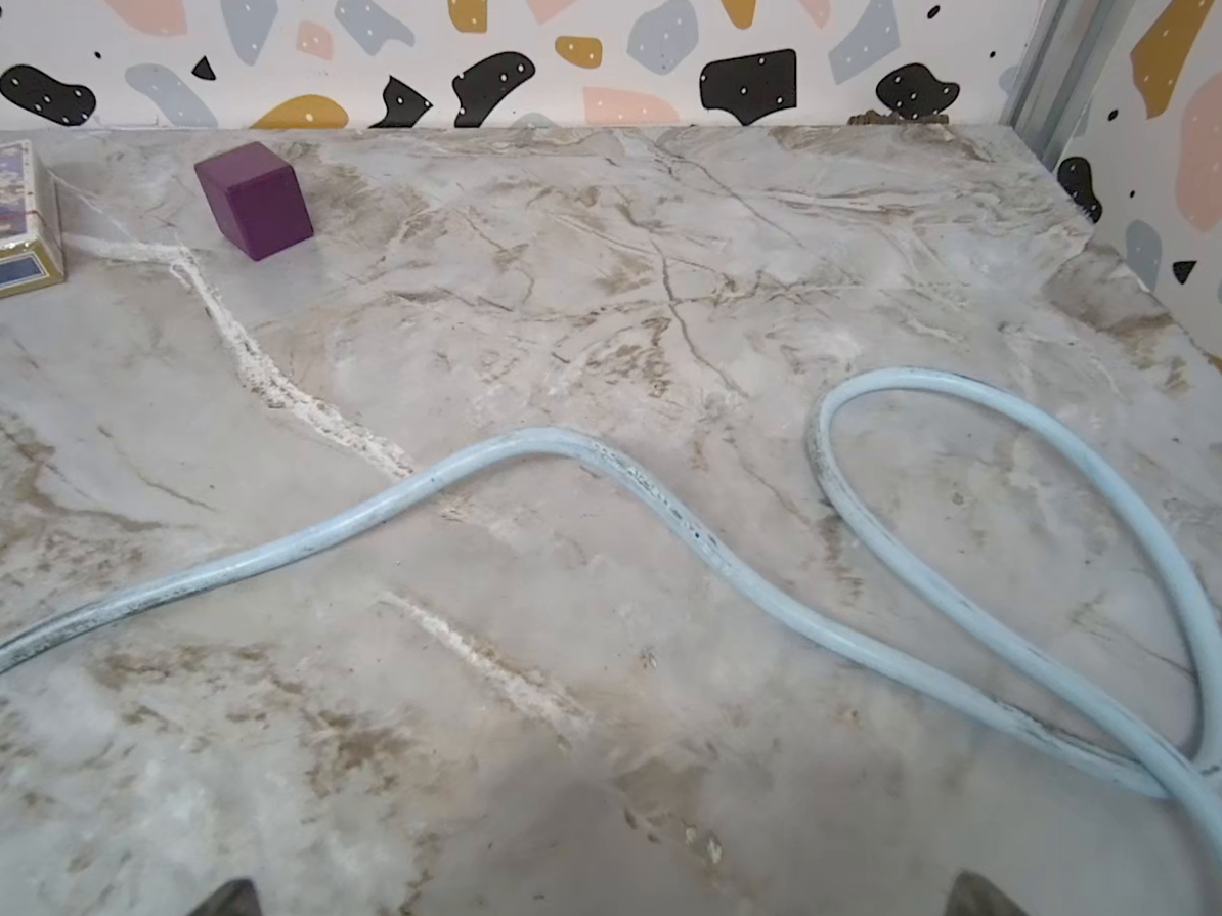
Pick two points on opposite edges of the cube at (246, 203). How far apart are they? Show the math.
Actual size ≈ 3.6 cm
Endpoints: (214, 216), (298, 183)
Apparent size = √((298 - 214)² + (216 - 183)²) = 90 px
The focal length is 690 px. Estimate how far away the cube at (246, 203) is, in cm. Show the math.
Distance = focal length × actual size / apparent size = 690 × 3.6 / 90 = 27.6 cm
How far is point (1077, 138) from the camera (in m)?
0.390
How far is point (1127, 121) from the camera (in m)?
0.355
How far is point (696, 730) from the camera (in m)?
0.170
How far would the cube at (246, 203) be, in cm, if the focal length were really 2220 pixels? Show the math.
Distance = focal length × actual size / apparent size = 2220 × 3.6 / 90 = 88.8 cm
